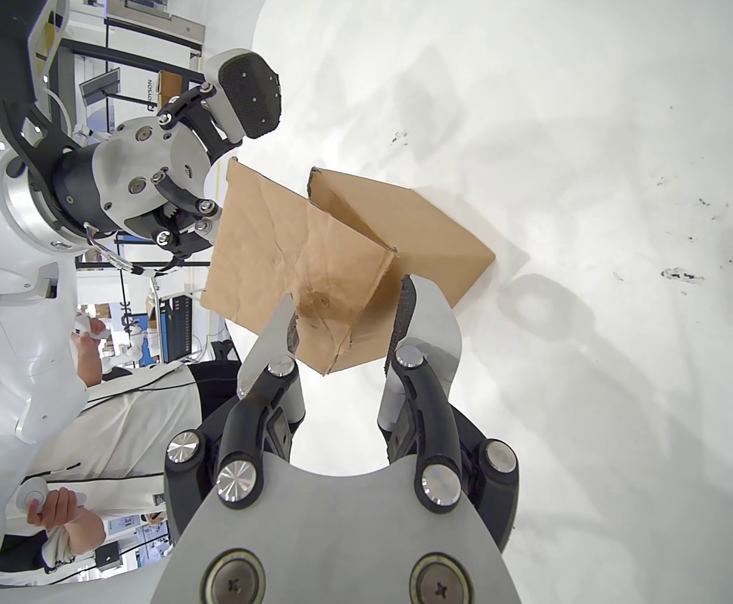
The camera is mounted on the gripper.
Q1. For the surface at (x=356, y=108) and the surface at (x=138, y=293), whose distance to the camera is larger?
A1. The surface at (x=138, y=293)

Q2. For the surface at (x=146, y=76) and the surface at (x=508, y=144), whose distance to the camera is larger?
A2. The surface at (x=146, y=76)

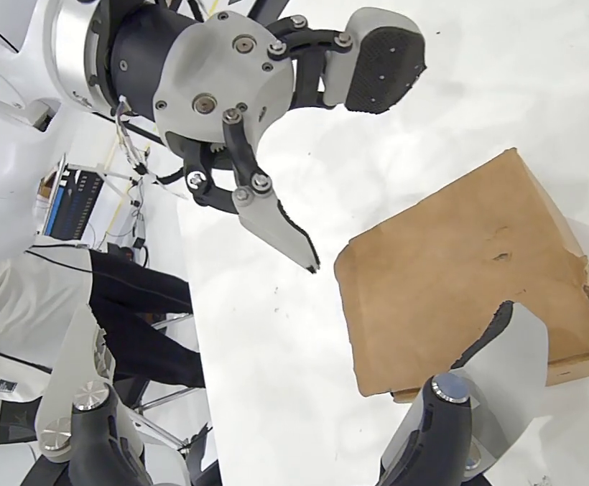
Q3. For the surface at (x=289, y=306) and the surface at (x=174, y=52), whose distance to the camera is larger?
A3. The surface at (x=289, y=306)

Q4. For the surface at (x=205, y=328) and the surface at (x=431, y=437), whose distance to the camera is larger?
A4. The surface at (x=205, y=328)

